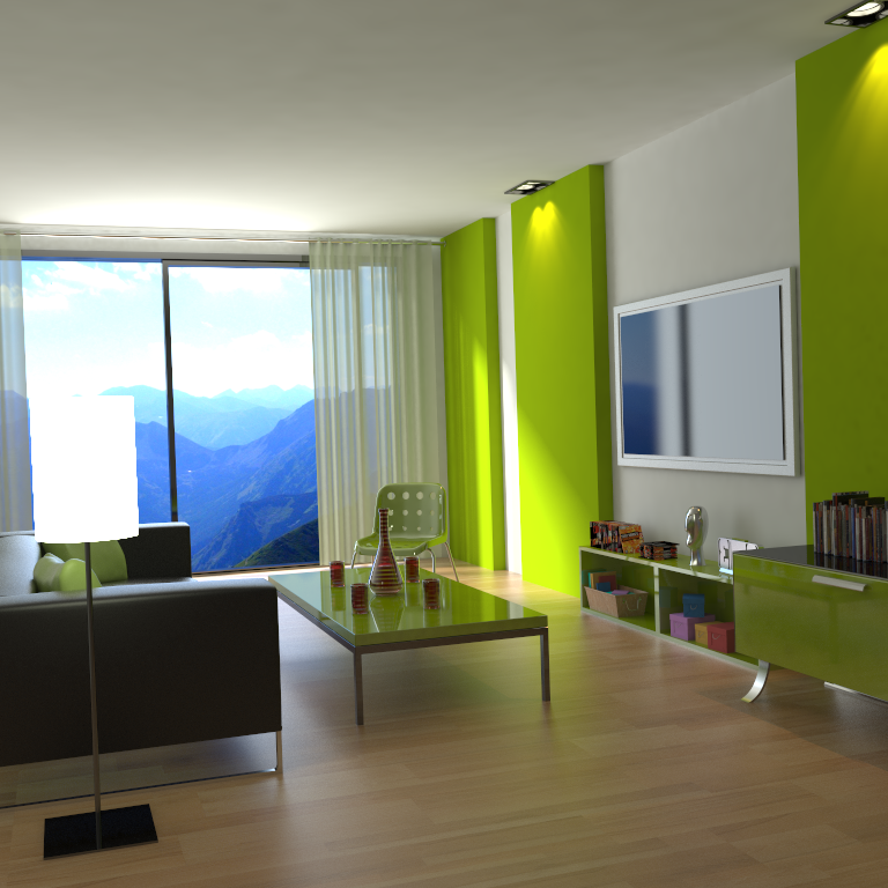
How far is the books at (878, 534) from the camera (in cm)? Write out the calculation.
Edges: (878, 506), (879, 562)
Real size ≈ 20.4 cm
Apparent size = sqrt((879 - 878)^2 + (562 - 506)^2) = 56 px
Focal length ≈ 1030 px
Distance from the camera = focal length * real size / apparent size = 1030 * 20.4 / 56 = 375.2 cm
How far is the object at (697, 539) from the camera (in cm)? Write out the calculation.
Edges: (696, 505), (696, 565)
Real size ≈ 29.9 cm
Apparent size = 565 - 505 = 60 px
Distance from the camera = focal length * real size / apparent size = 1030 * 29.9 / 60 = 513.3 cm
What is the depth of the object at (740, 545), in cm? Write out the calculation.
Edges: (718, 546), (758, 546)
Real size ≈ 18.9 cm
Apparent size = 758 - 718 = 40 px
Distance from the camera = focal length * real size / apparent size = 1030 * 18.9 / 40 = 486.7 cm
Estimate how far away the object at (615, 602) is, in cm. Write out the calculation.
Edges: (587, 600), (647, 600)
Real size ≈ 34.1 cm
Apparent size = 647 - 587 = 60 px
Distance from the camera = focal length * real size / apparent size = 1030 * 34.1 / 60 = 585.4 cm
